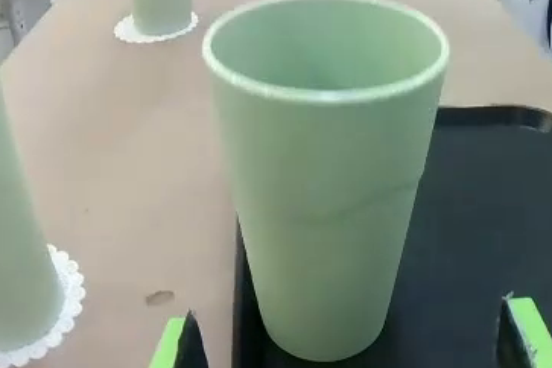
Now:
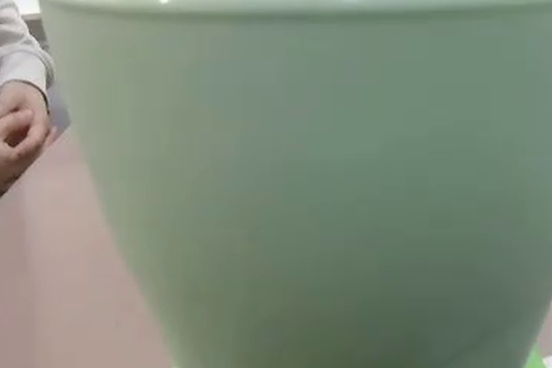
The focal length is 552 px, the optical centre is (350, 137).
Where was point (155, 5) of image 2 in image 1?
moved
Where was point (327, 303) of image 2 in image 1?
out of view
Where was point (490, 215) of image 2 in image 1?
out of view
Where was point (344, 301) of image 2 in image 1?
out of view
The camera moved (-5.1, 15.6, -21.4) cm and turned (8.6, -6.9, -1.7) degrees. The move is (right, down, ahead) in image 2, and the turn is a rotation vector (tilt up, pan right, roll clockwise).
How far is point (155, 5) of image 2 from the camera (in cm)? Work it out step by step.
Match in image 1: it moved, so can't triangulate
Estimated depth ≈ 4.6 cm
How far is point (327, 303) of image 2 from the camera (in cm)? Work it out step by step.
Match in image 1: out of view, so can't triangulate
Estimated depth ≈ 6.1 cm
